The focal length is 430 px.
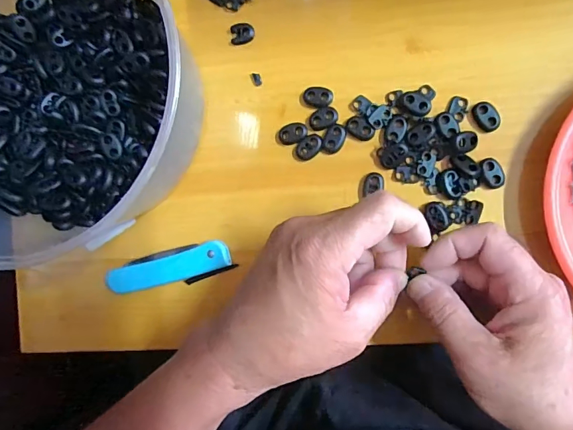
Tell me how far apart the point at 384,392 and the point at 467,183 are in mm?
194

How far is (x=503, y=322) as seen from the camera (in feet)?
0.77

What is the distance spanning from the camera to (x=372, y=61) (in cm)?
31.7

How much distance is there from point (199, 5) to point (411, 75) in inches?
6.78

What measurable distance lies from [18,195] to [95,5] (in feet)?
0.50

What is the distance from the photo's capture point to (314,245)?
0.22m

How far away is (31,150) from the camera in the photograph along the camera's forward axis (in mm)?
339

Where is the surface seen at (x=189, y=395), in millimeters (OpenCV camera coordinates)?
(-53, 99, 241)

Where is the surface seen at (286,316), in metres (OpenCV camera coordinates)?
(0.000, 0.052, 0.223)

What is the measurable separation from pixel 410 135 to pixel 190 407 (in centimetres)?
22.4

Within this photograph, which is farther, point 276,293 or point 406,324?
point 406,324

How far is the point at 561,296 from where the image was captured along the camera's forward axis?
225 millimetres

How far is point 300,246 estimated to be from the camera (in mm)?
226

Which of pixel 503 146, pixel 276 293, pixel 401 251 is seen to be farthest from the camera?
pixel 503 146

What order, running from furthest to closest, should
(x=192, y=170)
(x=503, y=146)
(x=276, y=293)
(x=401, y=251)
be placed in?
(x=192, y=170), (x=503, y=146), (x=401, y=251), (x=276, y=293)

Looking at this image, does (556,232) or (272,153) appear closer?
(556,232)

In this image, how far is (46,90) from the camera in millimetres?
355

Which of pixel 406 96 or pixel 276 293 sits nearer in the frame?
pixel 276 293

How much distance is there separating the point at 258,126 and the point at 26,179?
0.18 metres

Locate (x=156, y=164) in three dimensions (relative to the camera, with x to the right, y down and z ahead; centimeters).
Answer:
(-7.4, -2.9, 25.3)

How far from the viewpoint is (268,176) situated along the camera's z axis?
1.087 ft

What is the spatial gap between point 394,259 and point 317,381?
16.9 cm

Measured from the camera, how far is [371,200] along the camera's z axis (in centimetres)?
22.7
